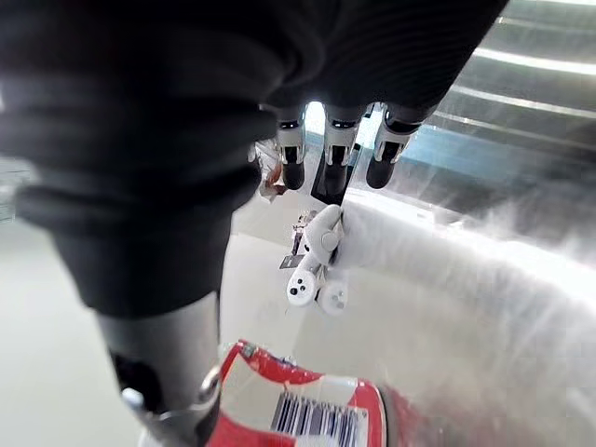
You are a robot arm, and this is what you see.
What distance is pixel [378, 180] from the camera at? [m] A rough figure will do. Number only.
0.20

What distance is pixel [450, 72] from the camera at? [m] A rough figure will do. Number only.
0.08

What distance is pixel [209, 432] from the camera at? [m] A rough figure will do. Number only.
0.08

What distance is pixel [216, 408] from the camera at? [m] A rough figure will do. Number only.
0.08

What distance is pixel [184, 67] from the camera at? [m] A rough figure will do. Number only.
0.04

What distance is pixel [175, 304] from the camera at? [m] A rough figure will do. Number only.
0.06

